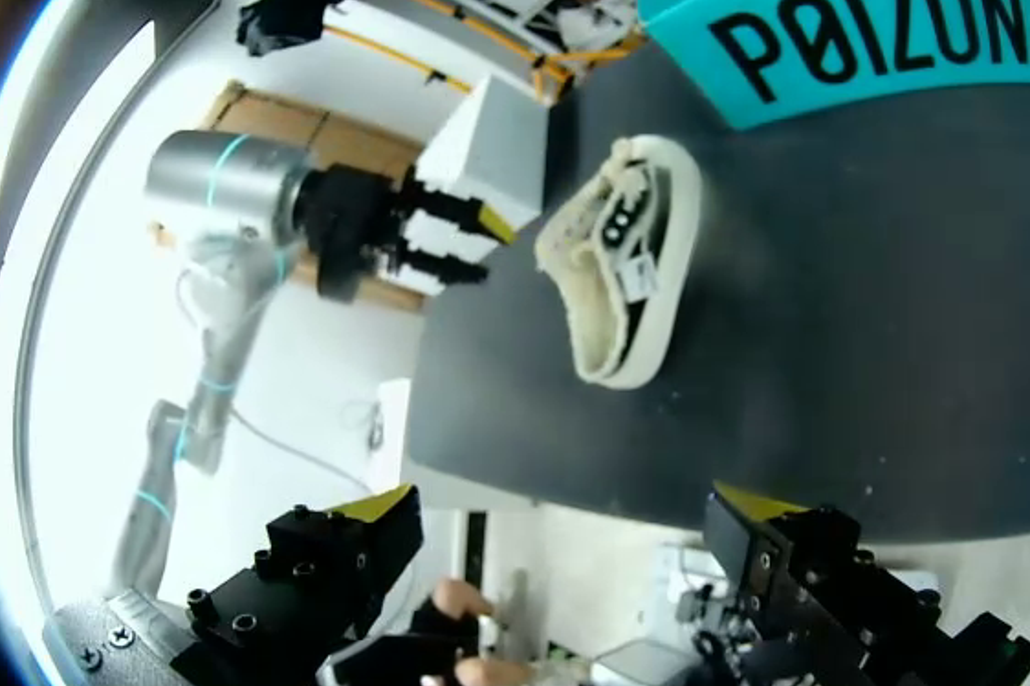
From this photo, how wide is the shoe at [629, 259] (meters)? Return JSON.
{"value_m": 0.143}

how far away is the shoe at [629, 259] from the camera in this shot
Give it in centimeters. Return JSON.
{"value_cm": 30.8}

